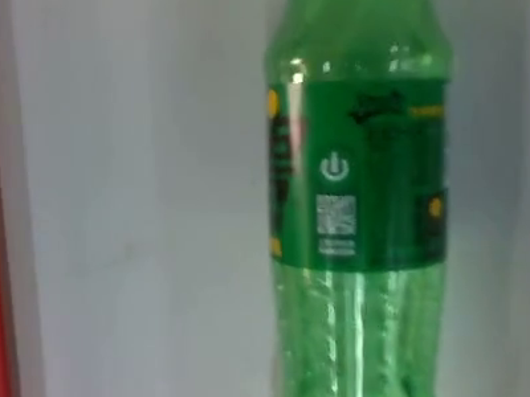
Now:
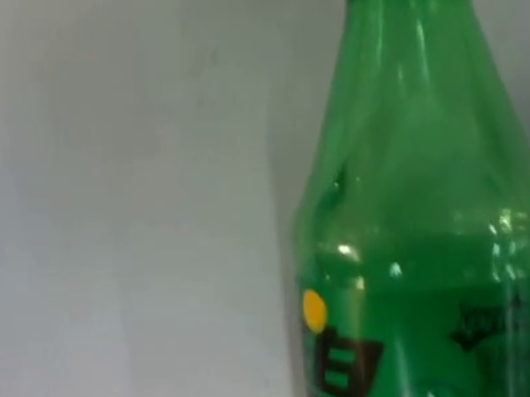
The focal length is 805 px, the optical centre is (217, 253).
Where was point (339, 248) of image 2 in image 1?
[292, 59]
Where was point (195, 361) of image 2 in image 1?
[205, 164]
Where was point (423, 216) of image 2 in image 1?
[341, 34]
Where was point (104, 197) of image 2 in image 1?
[151, 40]
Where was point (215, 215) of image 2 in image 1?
[227, 57]
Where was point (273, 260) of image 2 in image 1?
[266, 93]
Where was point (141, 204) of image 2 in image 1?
[176, 46]
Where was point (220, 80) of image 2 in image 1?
out of view
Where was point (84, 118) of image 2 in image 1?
out of view
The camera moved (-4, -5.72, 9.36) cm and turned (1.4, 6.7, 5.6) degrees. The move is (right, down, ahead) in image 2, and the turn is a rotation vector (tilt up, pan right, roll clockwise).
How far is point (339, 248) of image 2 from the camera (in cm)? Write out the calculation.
In image 1: (292, 59)
Lens distortion: small
Corrected for the turn = (292, 59) rotated by (-1.4, -6.7, -5.6) degrees = (179, 78)
Parallax in y = 78 − 248 = -170 px
Pixels from centre = 78 − 253 = -175 px
Depth = (focal length × move down − pixels from centre × move ahead) ÷ parallax = (805 × (-5.72) − (-175) × 9.36) ÷ (-170) = (-4604.6 − (-1638)) ÷ (-170) = -2966.6 ÷ (-170) = 17.5 cm
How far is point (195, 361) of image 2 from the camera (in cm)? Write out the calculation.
In image 1: (205, 164)
Lens distortion: small
Corrected for the turn = (205, 164) rotated by (-1.4, -6.7, -5.6) degrees = (103, 189)
Parallax in y = 189 − 361 = -172 px
Pixels from centre = 189 − 253 = -64 px
Depth = (focal length × move down − pixels from centre × move ahead) ÷ parallax = (805 × (-5.72) − (-64) × 9.36) ÷ (-172) = (-4604.6 − (-599.04)) ÷ (-172) = -4005.56 ÷ (-172) = 23.3 cm
